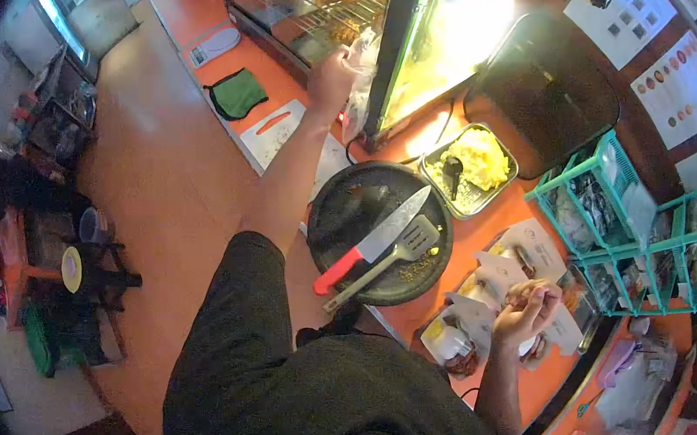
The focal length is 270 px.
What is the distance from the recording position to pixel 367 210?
1.979 ft

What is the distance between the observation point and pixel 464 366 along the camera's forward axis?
55.7 cm

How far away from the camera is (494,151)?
2.357 feet

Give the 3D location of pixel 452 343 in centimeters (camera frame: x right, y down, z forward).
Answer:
(25.2, 31.1, 56.9)

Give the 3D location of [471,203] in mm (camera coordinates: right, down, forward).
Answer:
(344, -39, 694)

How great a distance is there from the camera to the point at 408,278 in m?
0.605

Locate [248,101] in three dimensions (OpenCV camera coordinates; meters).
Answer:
(-0.311, -0.355, 0.728)

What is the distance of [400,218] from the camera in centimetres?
62.0

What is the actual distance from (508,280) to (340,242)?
40.7 centimetres

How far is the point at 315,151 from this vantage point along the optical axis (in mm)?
391

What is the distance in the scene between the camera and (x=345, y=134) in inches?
22.53

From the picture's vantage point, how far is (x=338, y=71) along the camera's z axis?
0.373 meters

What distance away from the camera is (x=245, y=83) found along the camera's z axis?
0.749 meters

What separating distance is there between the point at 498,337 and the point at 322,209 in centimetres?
44.6
